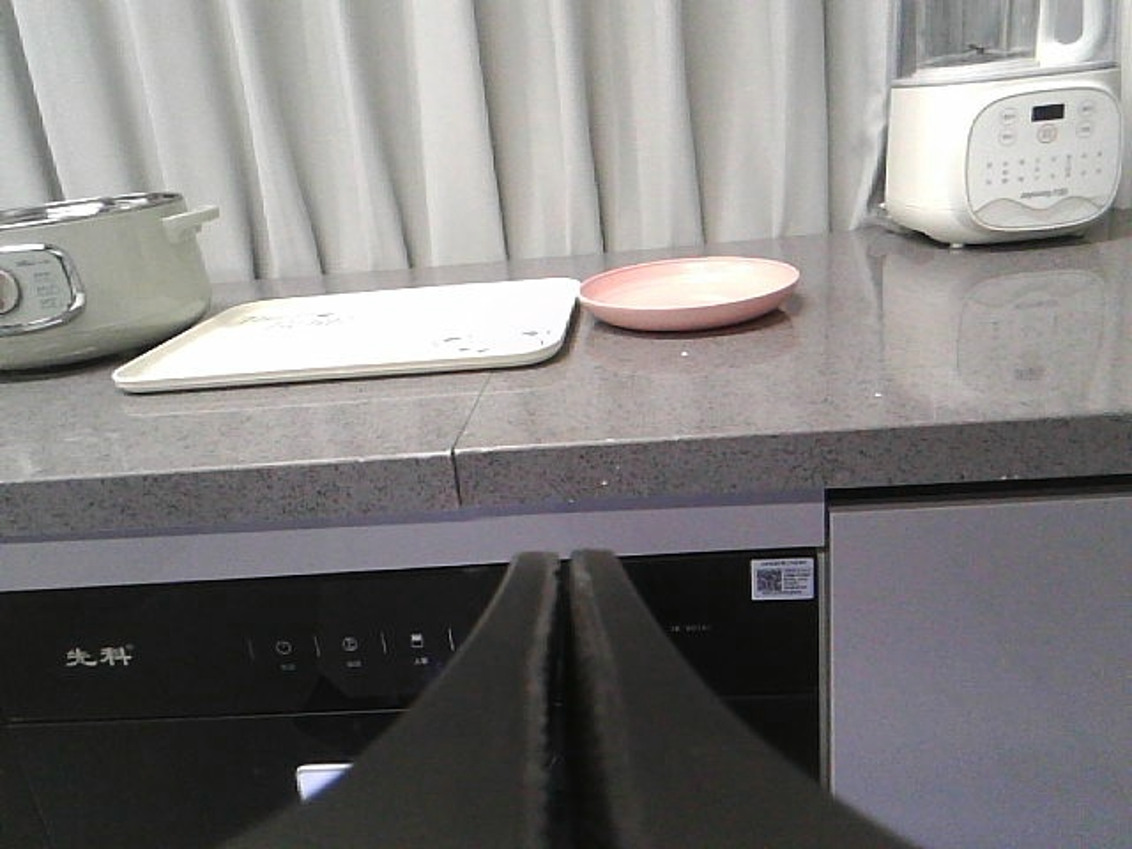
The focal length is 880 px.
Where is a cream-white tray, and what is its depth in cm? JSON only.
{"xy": [391, 345], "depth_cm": 77.5}
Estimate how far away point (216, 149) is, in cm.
114.2
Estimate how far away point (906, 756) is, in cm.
60.5
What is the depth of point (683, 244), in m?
1.128
